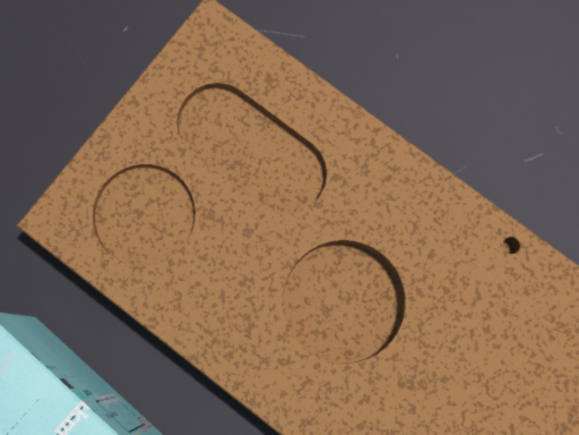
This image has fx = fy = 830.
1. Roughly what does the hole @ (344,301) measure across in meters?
0.041
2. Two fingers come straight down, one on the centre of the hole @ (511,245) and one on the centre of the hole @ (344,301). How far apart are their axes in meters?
0.060
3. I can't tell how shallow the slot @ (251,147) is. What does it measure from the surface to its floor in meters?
0.005
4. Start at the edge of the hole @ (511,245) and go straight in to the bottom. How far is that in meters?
0.007
